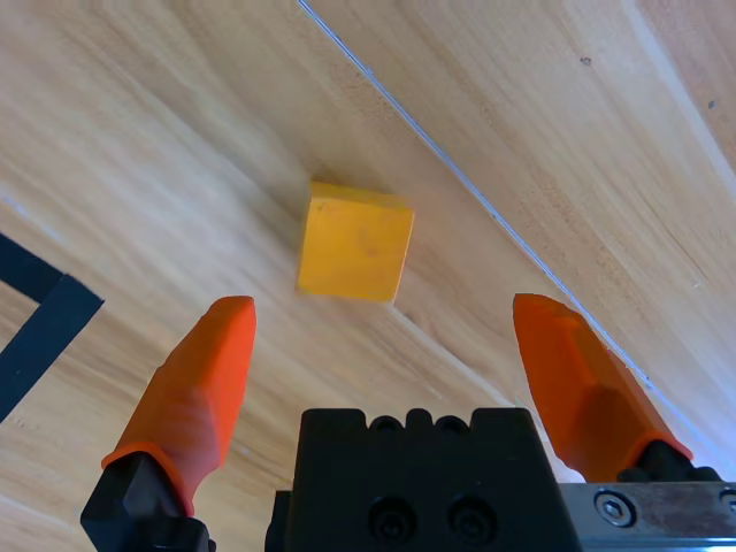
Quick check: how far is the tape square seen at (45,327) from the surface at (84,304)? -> 2.2 cm
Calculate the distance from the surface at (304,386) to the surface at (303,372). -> roughly 0.9 cm
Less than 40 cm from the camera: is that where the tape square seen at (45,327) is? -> Yes
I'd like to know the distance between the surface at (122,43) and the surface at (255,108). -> Around 5.4 cm, point to point.
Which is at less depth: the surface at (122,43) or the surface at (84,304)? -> The surface at (122,43) is closer to the camera.
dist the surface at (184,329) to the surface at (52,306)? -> About 5.8 cm apart.
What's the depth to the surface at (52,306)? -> The camera is 20.4 cm from the surface at (52,306).
